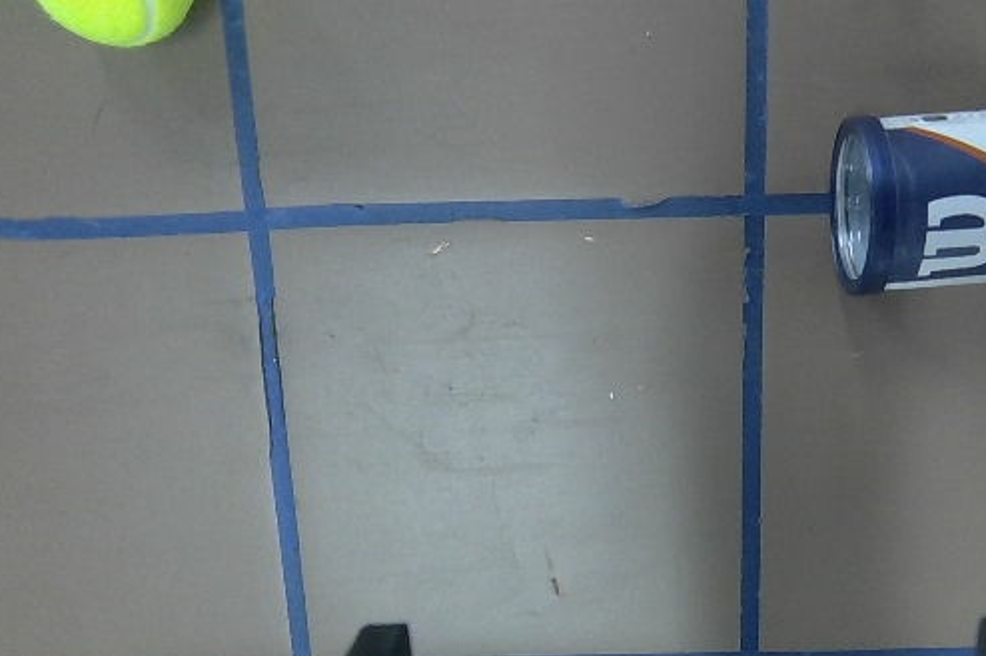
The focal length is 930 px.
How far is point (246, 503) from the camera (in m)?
0.48
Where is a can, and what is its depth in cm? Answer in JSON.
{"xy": [939, 194], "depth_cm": 36.9}
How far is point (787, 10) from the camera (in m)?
0.42
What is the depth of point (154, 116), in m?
0.44
